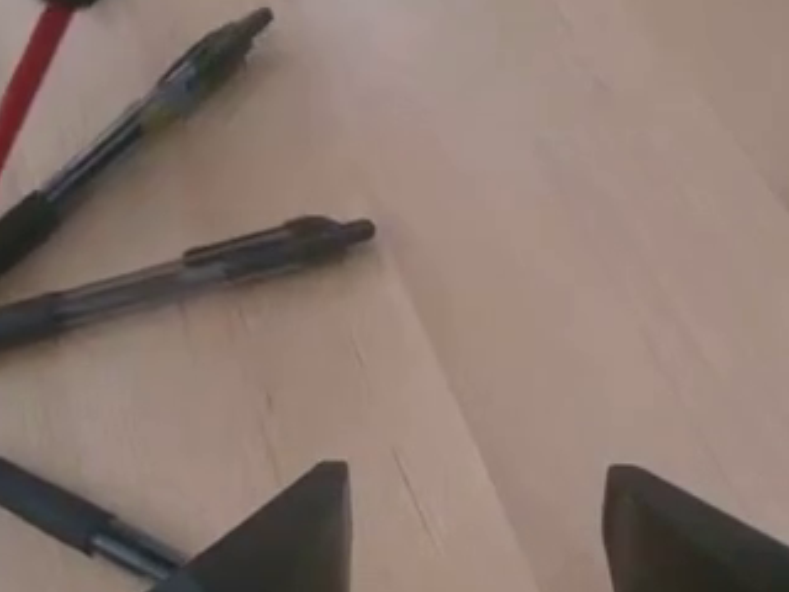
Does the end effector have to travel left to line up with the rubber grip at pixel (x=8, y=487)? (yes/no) yes
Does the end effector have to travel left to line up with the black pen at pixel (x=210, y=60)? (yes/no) yes
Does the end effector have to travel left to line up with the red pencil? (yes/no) yes
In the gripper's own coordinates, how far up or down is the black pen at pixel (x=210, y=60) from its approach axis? Just 61 millimeters up.
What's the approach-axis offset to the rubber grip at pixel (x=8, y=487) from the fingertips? 78 millimeters.
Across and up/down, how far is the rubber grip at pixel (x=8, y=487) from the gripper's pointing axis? The gripper should go 111 millimeters left and 38 millimeters down.
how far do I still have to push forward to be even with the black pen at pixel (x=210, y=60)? Roughly 163 millimeters ahead of the tips.
